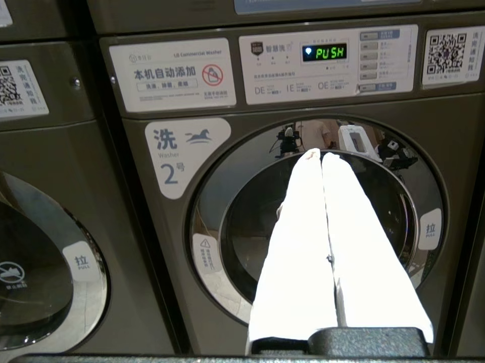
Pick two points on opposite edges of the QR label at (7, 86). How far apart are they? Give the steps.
Physical size ≈ 8.8 cm
Edges: (5, 61), (10, 116)
Size in pixels = √((10 - 5)² + (116 - 61)²) = 55 px
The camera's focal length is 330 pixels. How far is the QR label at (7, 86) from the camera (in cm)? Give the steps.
Distance from the camera = focal length · physical size / size in pixels = 330 · 8.8 / 55 = 52.8 cm
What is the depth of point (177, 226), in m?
0.659
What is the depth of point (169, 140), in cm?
57.7
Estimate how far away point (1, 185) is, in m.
0.611
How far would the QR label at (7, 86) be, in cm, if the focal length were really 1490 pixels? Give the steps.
Distance from the camera = focal length · physical size / size in pixels = 1490 · 8.8 / 55 = 238.4 cm
